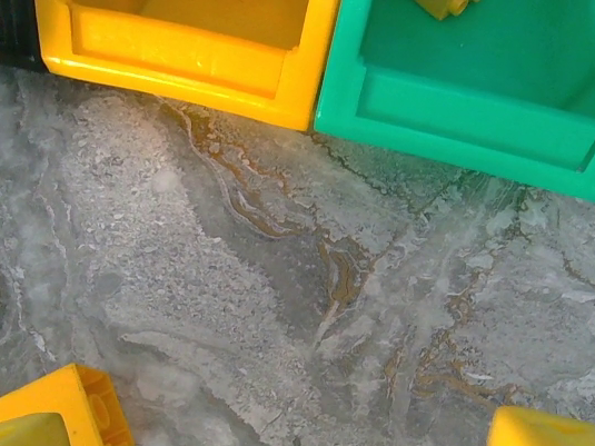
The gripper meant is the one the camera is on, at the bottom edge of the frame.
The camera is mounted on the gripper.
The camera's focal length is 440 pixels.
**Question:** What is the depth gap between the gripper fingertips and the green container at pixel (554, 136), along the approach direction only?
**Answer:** ~9.9 cm

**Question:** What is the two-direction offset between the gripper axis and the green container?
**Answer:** right 10.5 cm, then up 4.7 cm

